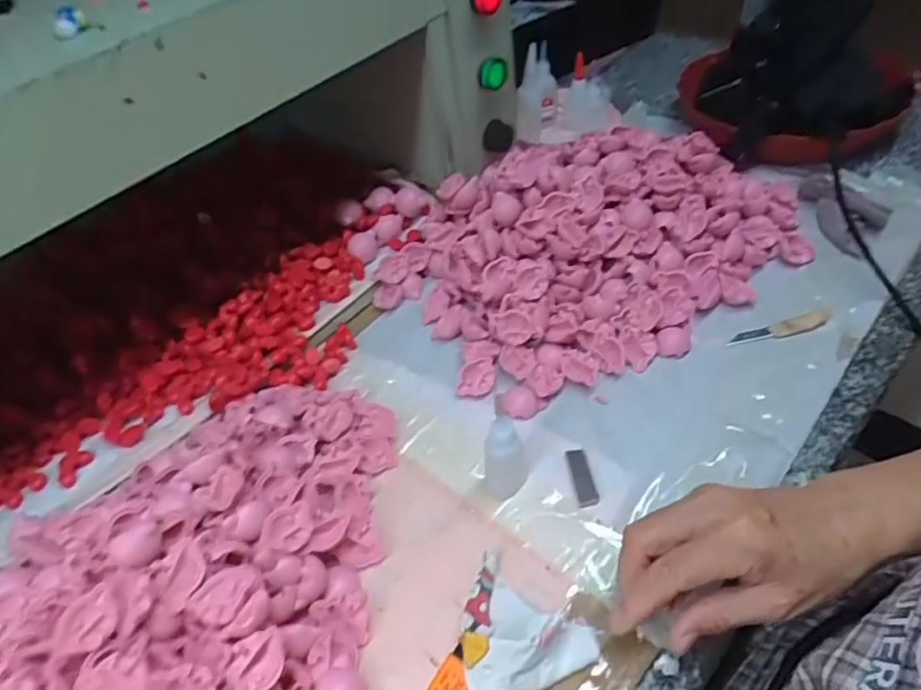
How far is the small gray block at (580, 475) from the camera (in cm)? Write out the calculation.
Edges: (574, 449), (590, 506)
Physical span across the line of sight ~ 4.1 cm
Span in pixels = sqrt((590 - 574)**2 + (506 - 449)**2) = 59 px
Focal length ~ 600 px
Distance = focal length * physical span / span in pixels = 600 * 4.1 / 59 = 41.7 cm
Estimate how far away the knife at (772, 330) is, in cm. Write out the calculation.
Edges: (727, 346), (829, 315)
Physical span across the line of sight ~ 8.8 cm
Span in pixels = sqrt((829 - 727)**2 + (346 - 315)**2) = 107 px
Distance = focal length * physical span / span in pixels = 600 * 8.8 / 107 = 49.3 cm
